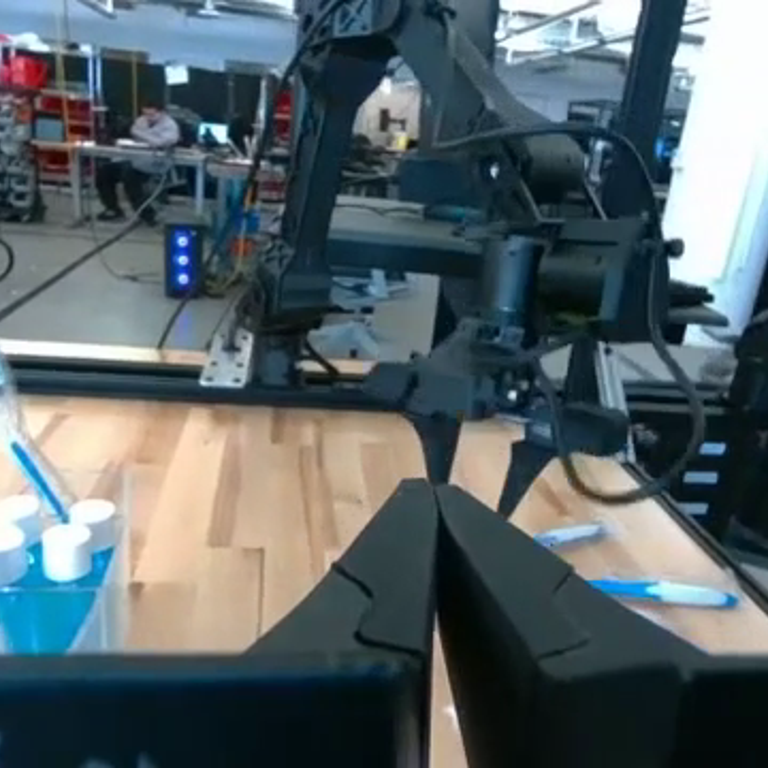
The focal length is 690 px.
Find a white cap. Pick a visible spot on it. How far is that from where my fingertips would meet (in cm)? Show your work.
Where the fingertips would meet: pixel (432, 512), depth ≈ 11.0 cm
White cap: pixel (67, 540), depth ≈ 34.5 cm
Ahead = object depth − fingertip depth = 34.5 − 11.0 = 23.5 cm
Right of the fingertips ≈ -16.1 cm
Down from the fingertips ≈ 5.6 cm
Distance = √(ahead² + right² + down²) = √(23.5² + (-16.1)² + 5.6²) = 29.0 cm
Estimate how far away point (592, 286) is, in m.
0.426
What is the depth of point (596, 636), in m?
0.061
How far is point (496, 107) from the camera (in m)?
0.458
